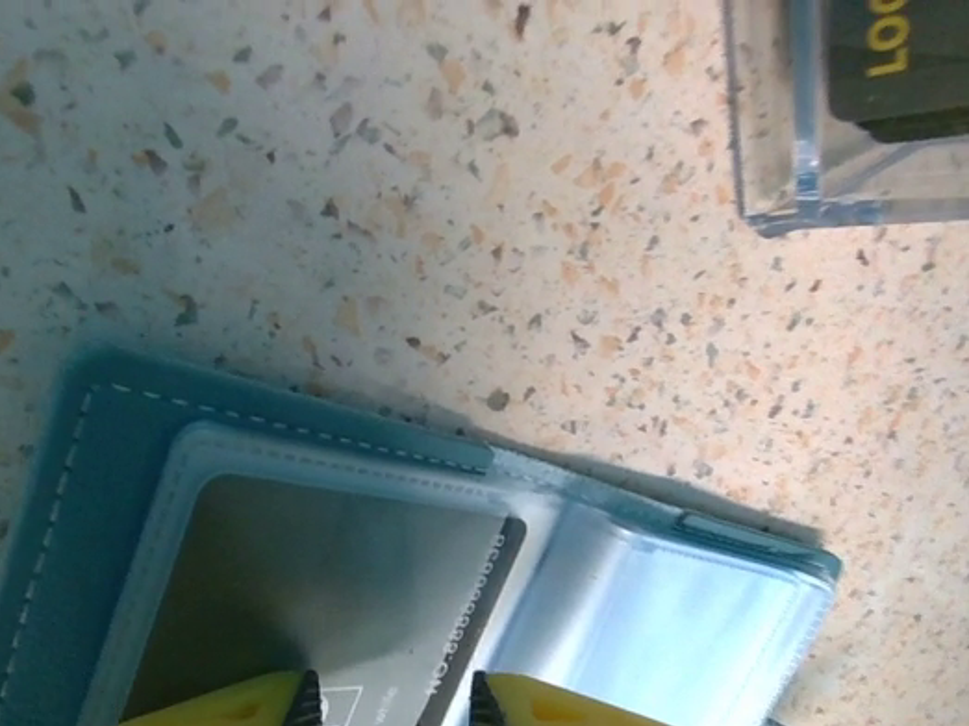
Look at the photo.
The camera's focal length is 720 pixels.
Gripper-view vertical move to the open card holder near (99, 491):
Up
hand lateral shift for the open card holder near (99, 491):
3.2 centimeters left
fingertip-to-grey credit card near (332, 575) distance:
2.0 centimeters
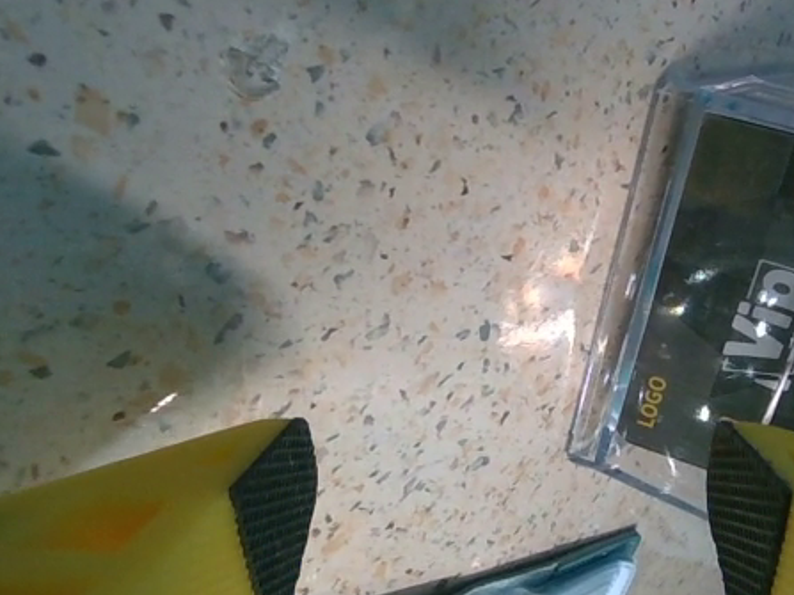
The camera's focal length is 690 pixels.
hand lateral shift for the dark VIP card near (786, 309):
5.9 centimeters right
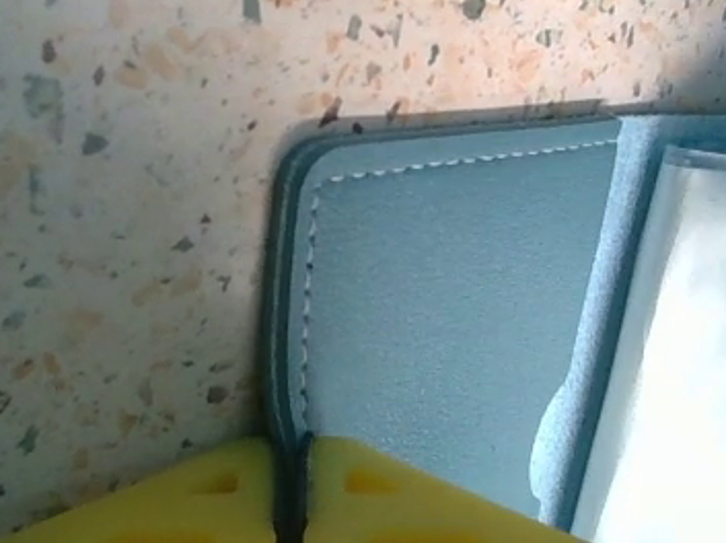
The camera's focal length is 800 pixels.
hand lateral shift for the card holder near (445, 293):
1.9 centimeters right
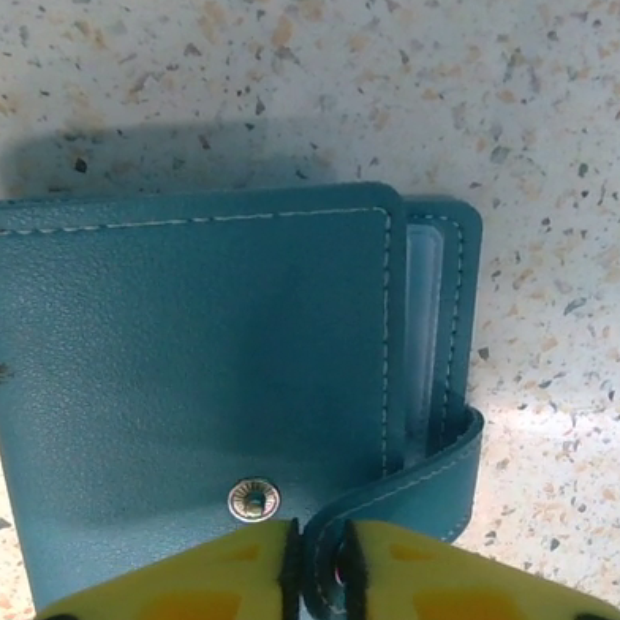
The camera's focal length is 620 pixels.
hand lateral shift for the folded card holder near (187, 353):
2.1 centimeters left
